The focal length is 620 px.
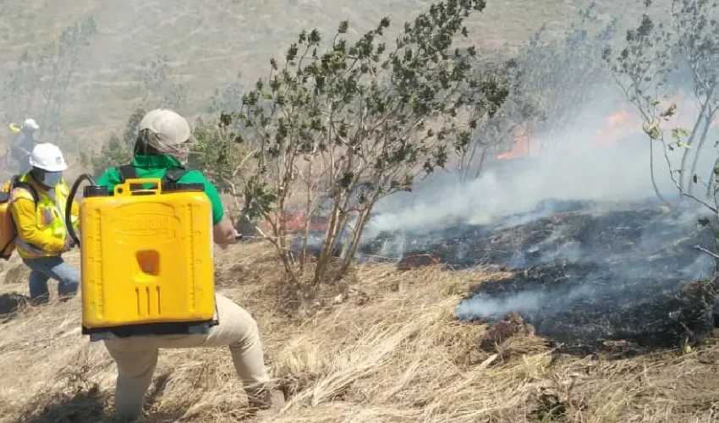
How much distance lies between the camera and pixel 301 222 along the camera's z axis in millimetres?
7105

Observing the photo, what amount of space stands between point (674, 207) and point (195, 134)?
752cm

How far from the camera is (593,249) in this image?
6.24 meters

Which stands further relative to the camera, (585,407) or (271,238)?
(271,238)

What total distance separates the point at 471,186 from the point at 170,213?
40.6 ft

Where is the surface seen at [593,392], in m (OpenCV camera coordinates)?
(1.07, 0.83, 2.87)

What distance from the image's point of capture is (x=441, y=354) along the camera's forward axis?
11.5ft

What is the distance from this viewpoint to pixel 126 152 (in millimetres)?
15164

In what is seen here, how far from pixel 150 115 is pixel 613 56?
86.7 ft

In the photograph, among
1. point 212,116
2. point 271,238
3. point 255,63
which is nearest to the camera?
point 271,238

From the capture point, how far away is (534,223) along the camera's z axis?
26.2ft

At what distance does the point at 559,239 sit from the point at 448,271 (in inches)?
78.5

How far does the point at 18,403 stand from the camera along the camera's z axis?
3.17 metres

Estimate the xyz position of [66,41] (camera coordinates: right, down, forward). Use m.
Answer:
(-14.94, -8.64, 31.81)

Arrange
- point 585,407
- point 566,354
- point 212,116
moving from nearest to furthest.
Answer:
point 585,407 < point 566,354 < point 212,116

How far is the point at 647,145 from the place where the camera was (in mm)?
18422

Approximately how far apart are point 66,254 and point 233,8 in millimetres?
44687

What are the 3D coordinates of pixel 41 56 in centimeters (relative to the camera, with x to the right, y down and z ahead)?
(-1529, -747, 3005)

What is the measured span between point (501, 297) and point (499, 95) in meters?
1.76

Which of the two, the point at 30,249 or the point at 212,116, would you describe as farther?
the point at 212,116

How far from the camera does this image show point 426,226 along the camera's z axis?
8961 millimetres

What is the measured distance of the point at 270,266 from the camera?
5.71 m

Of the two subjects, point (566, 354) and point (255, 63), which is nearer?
point (566, 354)
